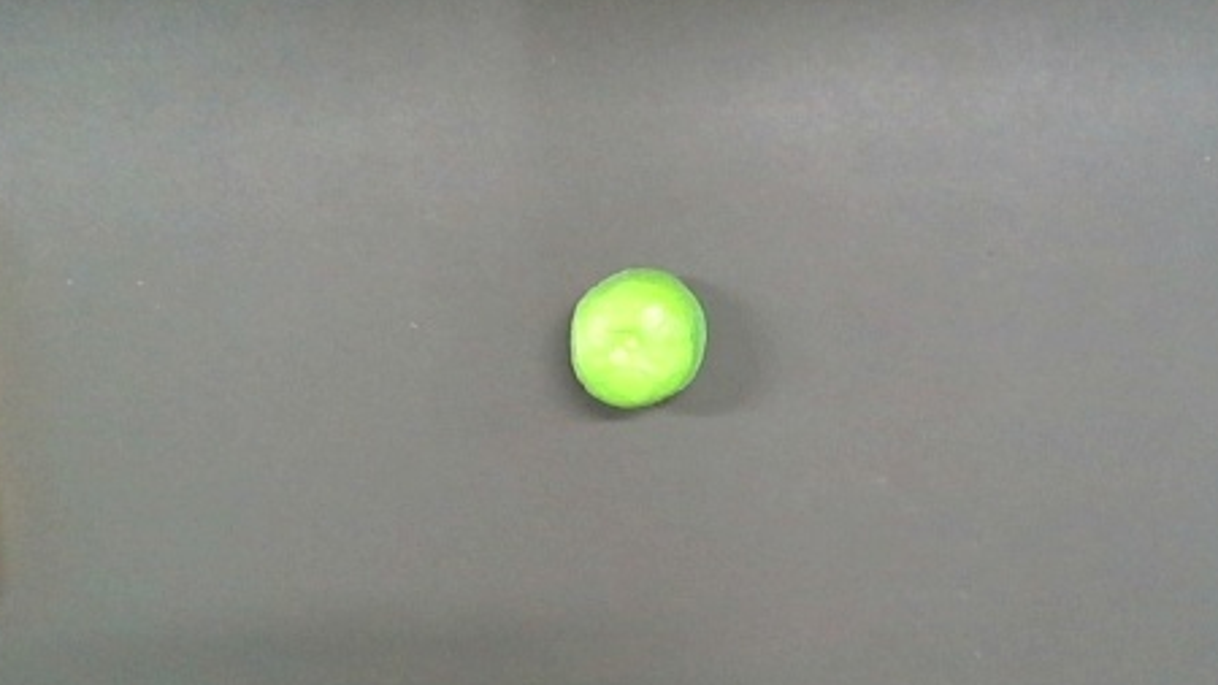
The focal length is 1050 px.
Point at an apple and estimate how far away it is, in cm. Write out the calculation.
Location: (637, 342)
Edges: (638, 269), (638, 410)
Span in pixels = 410 - 269 = 141 px
Physical span ≈ 7.5 cm
Distance from the camera = focal length * physical span / span in pixels = 1050 * 7.5 / 141 = 55.9 cm
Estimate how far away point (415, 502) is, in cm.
62.7
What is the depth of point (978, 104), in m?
0.595
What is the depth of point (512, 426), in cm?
62.1
